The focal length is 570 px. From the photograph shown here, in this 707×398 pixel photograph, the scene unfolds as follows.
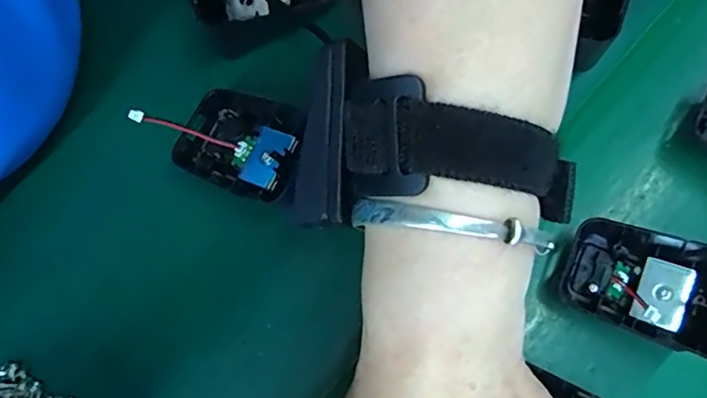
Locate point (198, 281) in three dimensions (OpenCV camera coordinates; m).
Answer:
(-0.077, 0.041, 0.287)

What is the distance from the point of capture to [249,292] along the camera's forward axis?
10.99 inches

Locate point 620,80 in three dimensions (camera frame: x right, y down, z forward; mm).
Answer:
(140, -62, 290)

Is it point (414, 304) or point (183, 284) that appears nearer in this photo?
point (414, 304)

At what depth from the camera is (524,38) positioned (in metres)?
0.156

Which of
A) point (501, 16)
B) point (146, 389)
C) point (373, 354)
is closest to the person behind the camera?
point (501, 16)

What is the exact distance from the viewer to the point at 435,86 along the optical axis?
0.519ft

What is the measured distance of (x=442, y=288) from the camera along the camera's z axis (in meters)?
0.161

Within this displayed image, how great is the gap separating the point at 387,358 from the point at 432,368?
15 mm

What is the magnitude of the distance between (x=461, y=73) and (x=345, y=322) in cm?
14.2

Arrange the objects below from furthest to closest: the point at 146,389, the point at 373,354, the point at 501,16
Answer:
the point at 146,389
the point at 373,354
the point at 501,16

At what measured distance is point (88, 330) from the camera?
11.08 inches

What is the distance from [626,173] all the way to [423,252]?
0.536 ft

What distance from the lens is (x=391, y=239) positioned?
16.8 cm

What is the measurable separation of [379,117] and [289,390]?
15.3 centimetres

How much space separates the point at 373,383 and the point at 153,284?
0.155m

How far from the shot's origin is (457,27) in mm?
155

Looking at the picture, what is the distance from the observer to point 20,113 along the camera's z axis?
10.78 inches

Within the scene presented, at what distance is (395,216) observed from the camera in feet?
0.548

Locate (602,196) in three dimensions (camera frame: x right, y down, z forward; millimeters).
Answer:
(123, -1, 272)

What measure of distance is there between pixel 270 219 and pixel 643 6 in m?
0.221

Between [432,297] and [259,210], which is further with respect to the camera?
[259,210]
